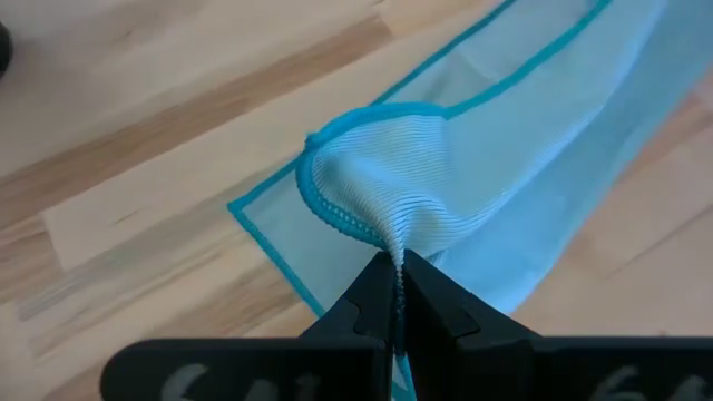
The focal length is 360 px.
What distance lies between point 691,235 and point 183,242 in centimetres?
34.0

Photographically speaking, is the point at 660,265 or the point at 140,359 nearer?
the point at 140,359

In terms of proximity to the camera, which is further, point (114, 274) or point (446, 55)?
point (446, 55)

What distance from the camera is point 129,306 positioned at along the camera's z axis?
0.708 feet

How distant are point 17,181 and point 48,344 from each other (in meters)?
0.11

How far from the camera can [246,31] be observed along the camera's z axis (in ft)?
0.90

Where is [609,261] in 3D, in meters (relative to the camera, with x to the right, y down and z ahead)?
(0.166, 0.038, 0.237)

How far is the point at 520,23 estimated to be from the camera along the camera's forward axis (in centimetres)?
28.7

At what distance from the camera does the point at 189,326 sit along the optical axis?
0.21m

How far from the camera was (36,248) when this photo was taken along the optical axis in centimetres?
22.2

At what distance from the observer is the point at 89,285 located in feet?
0.71

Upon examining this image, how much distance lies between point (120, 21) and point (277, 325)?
0.837 ft

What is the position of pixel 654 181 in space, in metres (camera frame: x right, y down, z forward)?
(0.210, -0.016, 0.255)

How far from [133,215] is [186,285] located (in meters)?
0.06

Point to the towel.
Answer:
(384, 184)

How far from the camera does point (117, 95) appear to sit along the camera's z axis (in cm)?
25.3

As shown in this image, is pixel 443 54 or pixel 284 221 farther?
pixel 443 54

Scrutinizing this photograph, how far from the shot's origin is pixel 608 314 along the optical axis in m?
0.23
